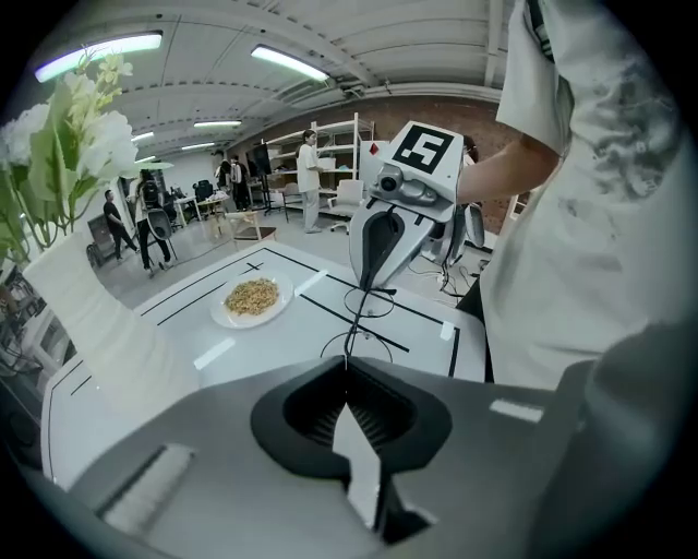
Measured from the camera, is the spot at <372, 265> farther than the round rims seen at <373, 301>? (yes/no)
no

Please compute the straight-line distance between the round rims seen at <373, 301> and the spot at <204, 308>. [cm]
31.6 cm

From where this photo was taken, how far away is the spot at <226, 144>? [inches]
156.7 in

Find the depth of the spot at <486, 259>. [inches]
84.7 in

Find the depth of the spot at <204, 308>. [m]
0.250 m

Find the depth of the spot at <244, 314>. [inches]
9.4 in

